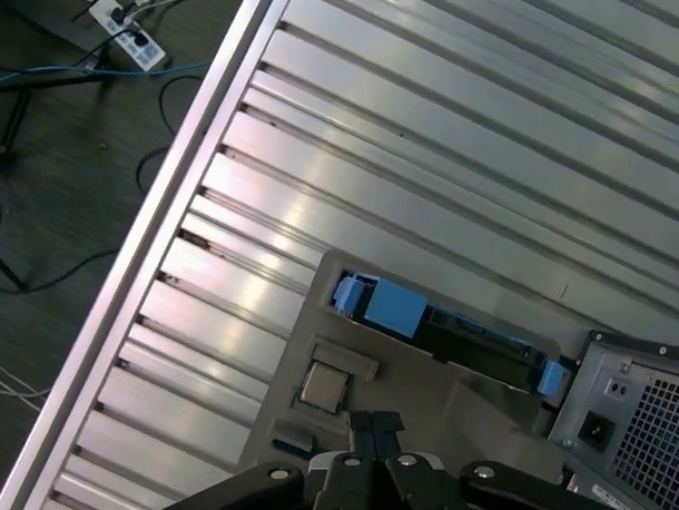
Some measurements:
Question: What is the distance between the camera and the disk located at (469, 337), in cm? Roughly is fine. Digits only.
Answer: 22

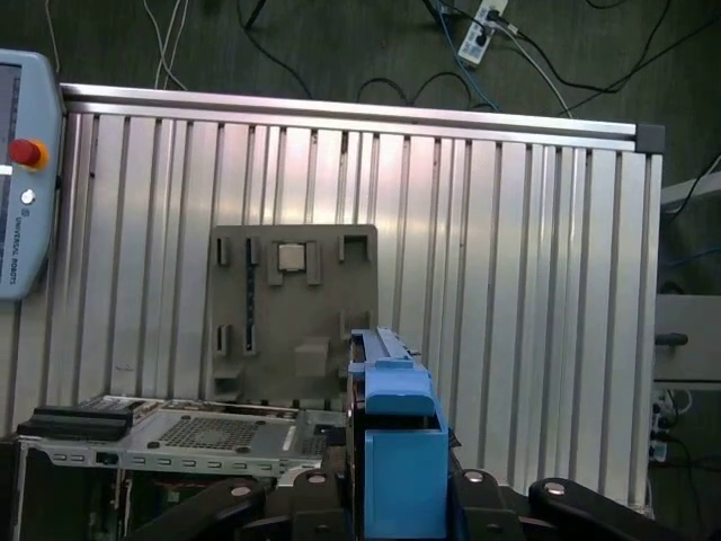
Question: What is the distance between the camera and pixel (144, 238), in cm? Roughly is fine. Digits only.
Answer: 57

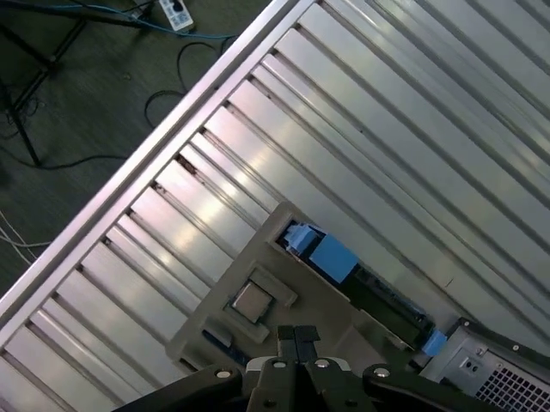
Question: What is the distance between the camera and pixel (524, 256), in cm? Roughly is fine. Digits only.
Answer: 38

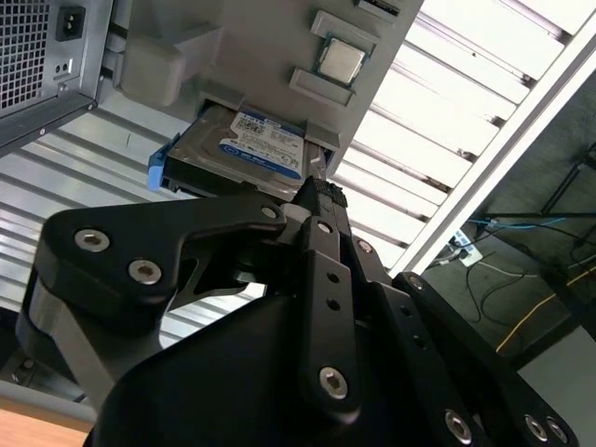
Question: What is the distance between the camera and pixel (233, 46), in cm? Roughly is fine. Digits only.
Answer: 31

